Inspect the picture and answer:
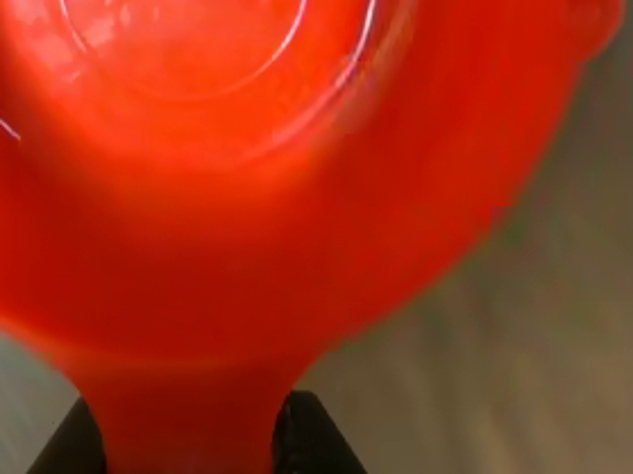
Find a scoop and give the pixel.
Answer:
(180,41)

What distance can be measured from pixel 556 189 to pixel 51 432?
6.03 inches

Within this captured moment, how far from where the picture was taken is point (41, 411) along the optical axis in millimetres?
186

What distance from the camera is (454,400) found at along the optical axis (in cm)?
22.1

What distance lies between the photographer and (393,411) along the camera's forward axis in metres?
0.216

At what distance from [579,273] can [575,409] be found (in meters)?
0.041

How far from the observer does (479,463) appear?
22.7cm

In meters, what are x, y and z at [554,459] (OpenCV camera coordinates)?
(0.068, 0.065, 0.234)

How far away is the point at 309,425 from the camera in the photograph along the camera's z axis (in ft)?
0.286

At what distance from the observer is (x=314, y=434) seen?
86mm

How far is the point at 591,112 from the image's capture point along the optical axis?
217mm

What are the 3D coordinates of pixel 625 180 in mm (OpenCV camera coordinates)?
(87, -17, 225)

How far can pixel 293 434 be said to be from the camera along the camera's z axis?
0.086 metres
